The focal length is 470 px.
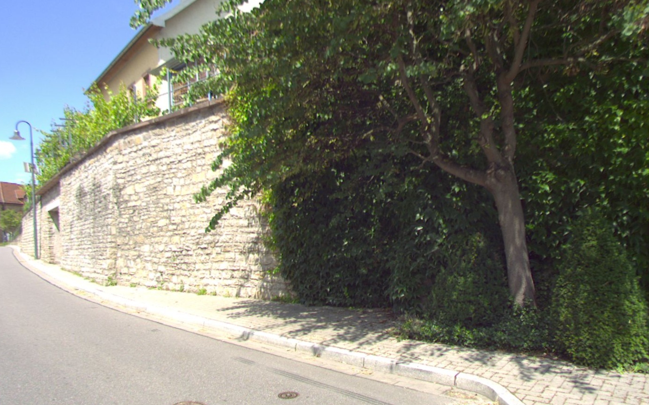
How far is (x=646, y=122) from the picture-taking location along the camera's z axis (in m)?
5.80

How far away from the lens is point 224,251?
9.80m

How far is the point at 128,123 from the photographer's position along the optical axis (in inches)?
561

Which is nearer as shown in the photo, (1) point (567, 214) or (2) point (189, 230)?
(1) point (567, 214)

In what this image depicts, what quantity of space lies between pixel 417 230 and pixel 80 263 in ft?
42.1

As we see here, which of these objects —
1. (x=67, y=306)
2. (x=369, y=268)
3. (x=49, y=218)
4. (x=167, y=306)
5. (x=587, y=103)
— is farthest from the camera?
(x=49, y=218)

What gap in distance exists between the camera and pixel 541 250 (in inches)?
247

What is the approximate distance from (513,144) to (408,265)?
93.0 inches

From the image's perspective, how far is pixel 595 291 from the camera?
4.44m

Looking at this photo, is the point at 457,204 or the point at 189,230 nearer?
the point at 457,204

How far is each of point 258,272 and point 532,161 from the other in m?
5.33

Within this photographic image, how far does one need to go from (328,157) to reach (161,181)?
20.1 ft

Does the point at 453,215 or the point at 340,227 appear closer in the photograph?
the point at 453,215

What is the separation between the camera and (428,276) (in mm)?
6290

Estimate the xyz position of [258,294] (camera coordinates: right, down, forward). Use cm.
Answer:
(-129, 175, 906)

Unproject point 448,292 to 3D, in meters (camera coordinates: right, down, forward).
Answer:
(1.55, 1.09, 5.70)

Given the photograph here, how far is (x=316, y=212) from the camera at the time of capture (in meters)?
8.11

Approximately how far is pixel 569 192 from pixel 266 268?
17.9 ft

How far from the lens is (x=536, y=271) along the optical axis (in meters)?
5.65

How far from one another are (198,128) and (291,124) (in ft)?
13.9

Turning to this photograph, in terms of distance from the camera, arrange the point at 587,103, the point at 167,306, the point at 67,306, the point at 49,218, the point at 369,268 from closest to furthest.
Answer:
the point at 587,103 < the point at 369,268 < the point at 167,306 < the point at 67,306 < the point at 49,218

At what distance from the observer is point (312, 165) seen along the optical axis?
6.63 metres

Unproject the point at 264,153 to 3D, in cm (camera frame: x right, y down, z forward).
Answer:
(-89, -72, 707)
